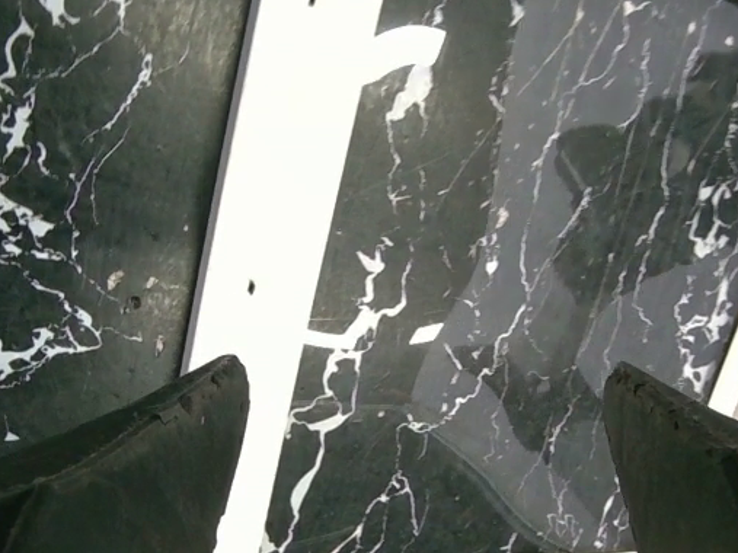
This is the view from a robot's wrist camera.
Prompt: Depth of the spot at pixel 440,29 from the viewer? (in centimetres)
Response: It's roughly 24 cm from the lens.

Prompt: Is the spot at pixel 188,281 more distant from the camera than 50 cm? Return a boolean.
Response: False

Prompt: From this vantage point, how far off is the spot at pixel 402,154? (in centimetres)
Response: I'd say 25 cm.

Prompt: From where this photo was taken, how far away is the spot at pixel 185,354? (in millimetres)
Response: Depth: 236 mm.

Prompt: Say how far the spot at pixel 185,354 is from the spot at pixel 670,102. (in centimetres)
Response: About 24 cm apart.

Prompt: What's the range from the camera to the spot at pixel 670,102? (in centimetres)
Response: Estimated at 29 cm.

